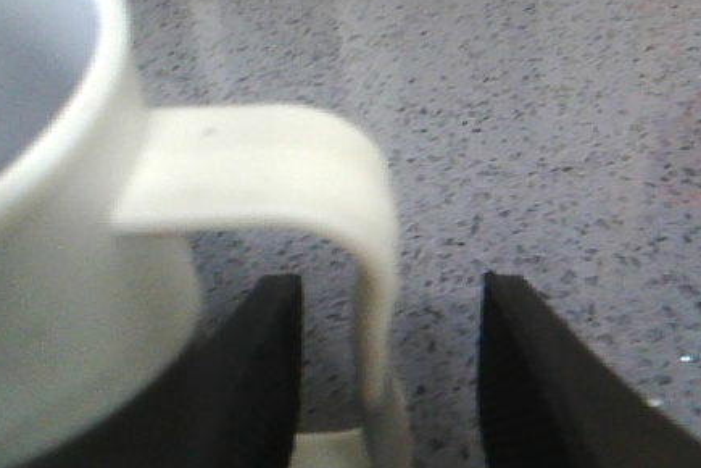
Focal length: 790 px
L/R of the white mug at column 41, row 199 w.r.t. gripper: left
